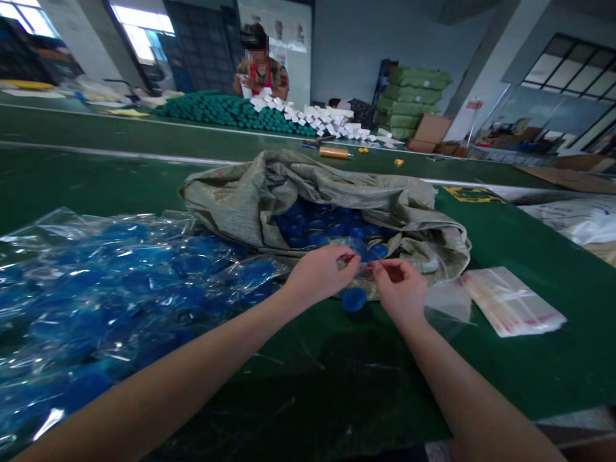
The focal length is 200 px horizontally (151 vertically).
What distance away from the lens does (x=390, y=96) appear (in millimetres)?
2987

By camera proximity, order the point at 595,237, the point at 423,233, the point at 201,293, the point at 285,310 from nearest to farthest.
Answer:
the point at 285,310 → the point at 201,293 → the point at 423,233 → the point at 595,237

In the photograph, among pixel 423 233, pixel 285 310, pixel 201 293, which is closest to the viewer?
pixel 285 310

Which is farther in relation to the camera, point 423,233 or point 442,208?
point 442,208

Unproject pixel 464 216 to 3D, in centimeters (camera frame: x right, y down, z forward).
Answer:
(57.5, -7.1, 63.6)

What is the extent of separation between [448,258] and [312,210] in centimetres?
40.4

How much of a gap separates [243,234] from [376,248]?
0.292 meters

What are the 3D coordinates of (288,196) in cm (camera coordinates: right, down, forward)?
(-4.5, -11.7, 53.8)

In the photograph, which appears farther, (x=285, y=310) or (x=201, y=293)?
(x=201, y=293)

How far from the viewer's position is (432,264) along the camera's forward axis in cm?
40.0

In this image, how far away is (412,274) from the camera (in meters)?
0.259

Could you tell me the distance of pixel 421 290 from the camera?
0.250 metres

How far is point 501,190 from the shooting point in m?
0.947

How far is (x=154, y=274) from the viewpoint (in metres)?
0.359

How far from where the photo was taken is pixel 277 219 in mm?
517

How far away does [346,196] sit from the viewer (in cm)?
55.1

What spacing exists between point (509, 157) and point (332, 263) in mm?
2591

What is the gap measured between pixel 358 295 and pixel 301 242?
0.213 metres

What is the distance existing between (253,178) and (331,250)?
0.932 feet

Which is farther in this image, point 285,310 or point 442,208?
point 442,208

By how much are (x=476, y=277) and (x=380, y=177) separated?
0.573 meters

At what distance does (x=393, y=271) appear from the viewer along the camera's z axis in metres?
0.296

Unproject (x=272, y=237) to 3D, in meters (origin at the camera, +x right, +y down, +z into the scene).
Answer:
(-0.068, 0.018, 0.423)
